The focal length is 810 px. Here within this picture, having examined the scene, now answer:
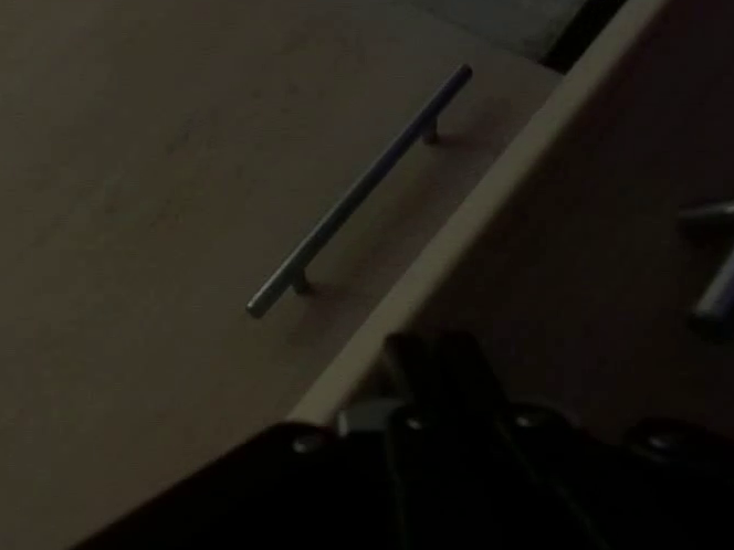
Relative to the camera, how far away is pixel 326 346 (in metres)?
0.450

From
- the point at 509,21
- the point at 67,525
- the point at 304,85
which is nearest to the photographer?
the point at 67,525

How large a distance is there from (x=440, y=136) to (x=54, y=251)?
0.258 meters

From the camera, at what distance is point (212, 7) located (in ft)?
1.970

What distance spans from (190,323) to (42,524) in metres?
0.139

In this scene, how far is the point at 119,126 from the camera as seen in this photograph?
557mm

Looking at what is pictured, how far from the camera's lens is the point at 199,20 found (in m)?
0.596

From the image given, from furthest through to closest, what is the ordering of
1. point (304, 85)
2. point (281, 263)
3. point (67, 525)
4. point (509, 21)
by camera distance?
point (509, 21), point (304, 85), point (281, 263), point (67, 525)

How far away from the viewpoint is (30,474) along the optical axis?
1.438 feet

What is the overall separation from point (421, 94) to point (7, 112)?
301 mm

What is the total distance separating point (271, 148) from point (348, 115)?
55 millimetres

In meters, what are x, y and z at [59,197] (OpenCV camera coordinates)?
(-0.208, -0.053, 0.534)

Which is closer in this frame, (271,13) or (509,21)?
(271,13)

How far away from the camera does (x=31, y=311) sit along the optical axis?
492mm

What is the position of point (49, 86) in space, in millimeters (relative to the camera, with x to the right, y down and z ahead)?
(-234, -139, 584)

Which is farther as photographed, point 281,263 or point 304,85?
point 304,85

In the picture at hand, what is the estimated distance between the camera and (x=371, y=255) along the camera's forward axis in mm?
477

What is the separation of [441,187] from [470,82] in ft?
0.276

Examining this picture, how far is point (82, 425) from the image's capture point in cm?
44.9

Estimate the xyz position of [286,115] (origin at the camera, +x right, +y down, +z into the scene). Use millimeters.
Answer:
(-54, -106, 544)

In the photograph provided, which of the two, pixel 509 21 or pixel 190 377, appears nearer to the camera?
pixel 190 377

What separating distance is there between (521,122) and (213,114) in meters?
0.203

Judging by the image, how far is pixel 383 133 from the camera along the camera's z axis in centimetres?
52.6
